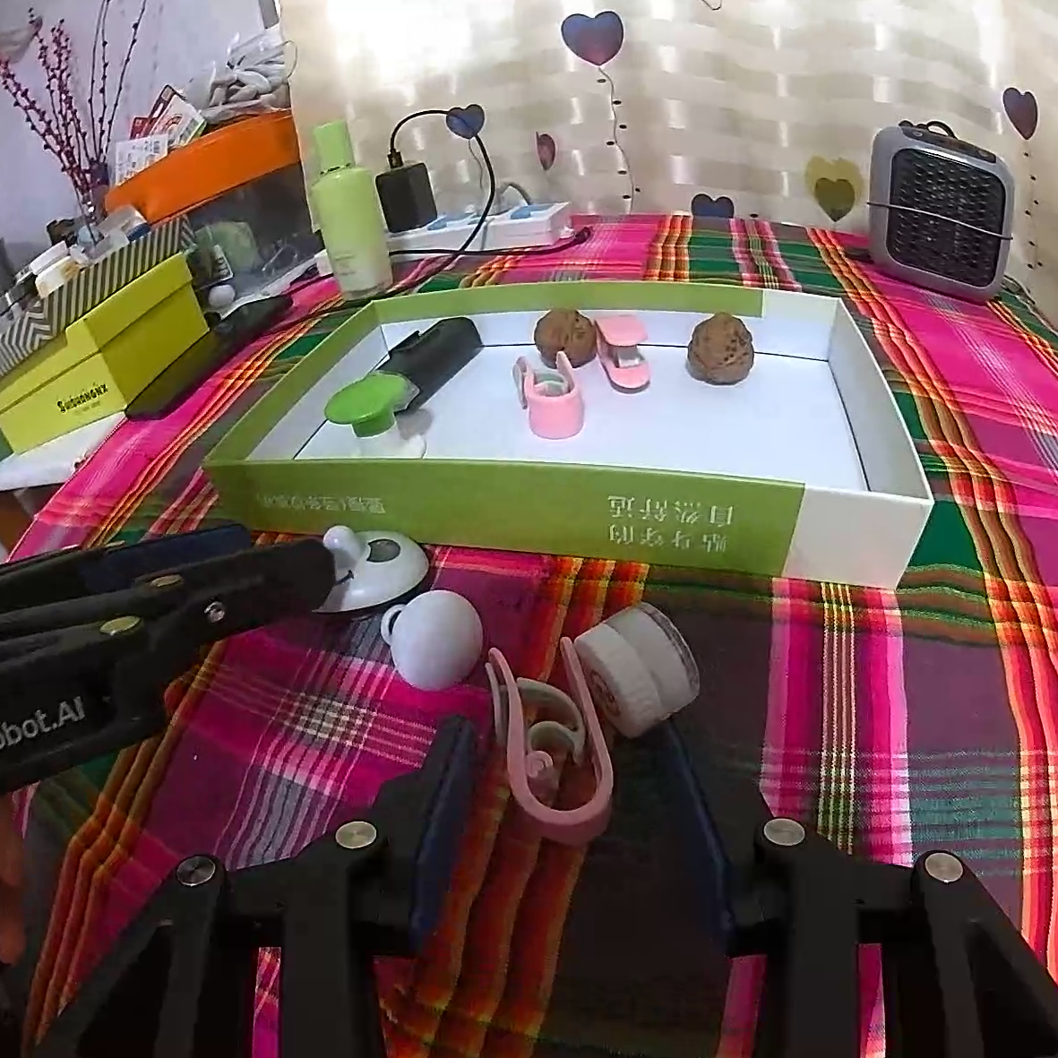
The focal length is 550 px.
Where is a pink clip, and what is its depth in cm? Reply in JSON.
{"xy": [556, 769], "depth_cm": 11.1}
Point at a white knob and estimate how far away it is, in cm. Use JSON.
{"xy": [437, 638], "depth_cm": 13.2}
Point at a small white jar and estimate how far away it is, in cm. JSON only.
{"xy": [643, 669], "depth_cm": 11.2}
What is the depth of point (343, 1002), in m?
0.04
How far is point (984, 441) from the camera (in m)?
0.19
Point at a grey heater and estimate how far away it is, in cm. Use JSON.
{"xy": [937, 209], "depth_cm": 25.9}
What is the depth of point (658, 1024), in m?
0.09
